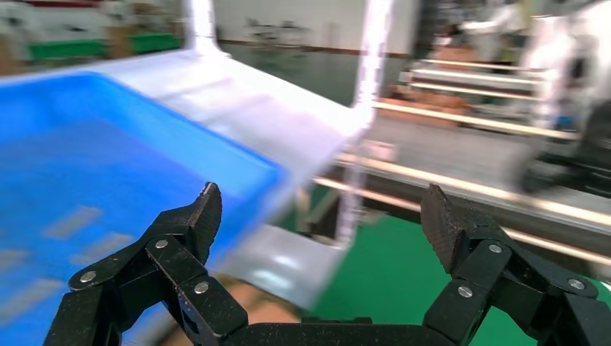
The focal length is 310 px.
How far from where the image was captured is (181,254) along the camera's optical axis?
103mm

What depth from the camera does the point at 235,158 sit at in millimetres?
374

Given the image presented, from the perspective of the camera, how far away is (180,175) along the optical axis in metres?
0.41

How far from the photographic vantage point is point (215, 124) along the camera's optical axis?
22.28 inches

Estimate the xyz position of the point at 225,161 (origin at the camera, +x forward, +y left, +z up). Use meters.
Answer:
(0.387, 0.100, 0.019)

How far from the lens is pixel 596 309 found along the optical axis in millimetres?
84

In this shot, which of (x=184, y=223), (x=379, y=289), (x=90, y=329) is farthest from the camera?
(x=379, y=289)

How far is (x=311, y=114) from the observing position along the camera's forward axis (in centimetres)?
61.7

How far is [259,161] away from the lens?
355mm

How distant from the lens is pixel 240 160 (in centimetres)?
37.1

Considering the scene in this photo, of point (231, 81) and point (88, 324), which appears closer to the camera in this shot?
point (88, 324)

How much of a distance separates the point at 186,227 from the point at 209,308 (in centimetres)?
4.6

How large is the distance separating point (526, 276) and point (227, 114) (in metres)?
0.56

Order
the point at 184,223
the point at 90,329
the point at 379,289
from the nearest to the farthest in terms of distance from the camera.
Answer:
the point at 90,329 → the point at 184,223 → the point at 379,289

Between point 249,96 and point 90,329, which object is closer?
point 90,329

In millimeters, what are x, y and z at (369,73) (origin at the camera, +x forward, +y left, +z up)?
(727, -148, 239)

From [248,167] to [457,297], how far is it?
0.31 metres

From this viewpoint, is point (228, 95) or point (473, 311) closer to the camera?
point (473, 311)

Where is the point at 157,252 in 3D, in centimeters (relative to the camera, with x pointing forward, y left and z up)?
(10.4, 4.9, -2.5)

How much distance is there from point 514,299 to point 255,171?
0.30 m

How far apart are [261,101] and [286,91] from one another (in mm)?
74

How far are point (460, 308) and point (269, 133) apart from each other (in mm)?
491

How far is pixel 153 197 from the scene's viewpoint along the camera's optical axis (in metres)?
0.37
